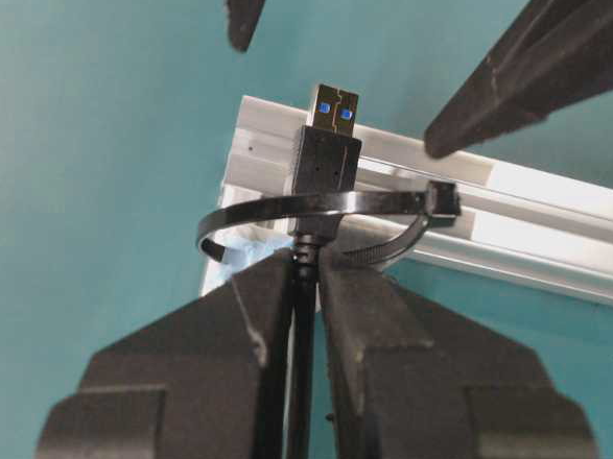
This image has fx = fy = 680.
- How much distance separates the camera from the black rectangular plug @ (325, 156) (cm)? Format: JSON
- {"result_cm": 14.5}
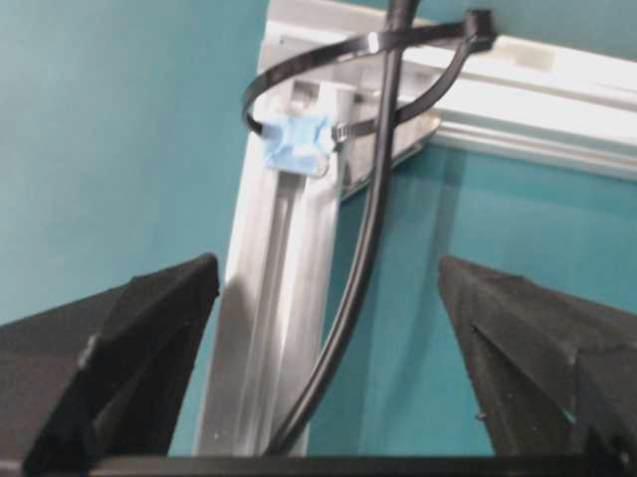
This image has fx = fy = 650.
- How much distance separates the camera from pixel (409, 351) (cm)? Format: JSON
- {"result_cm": 20.6}
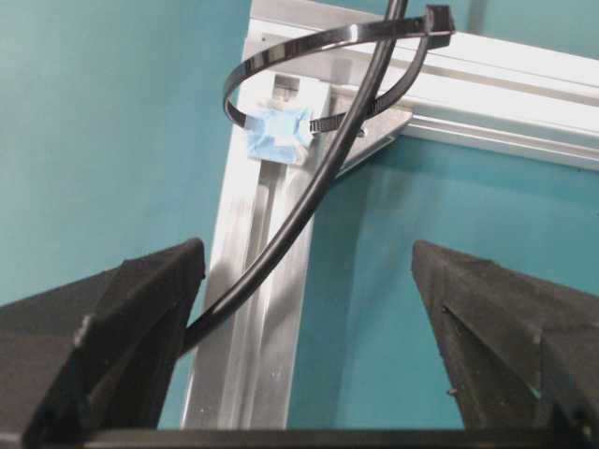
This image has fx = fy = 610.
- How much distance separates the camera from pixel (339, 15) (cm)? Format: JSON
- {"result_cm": 20.0}
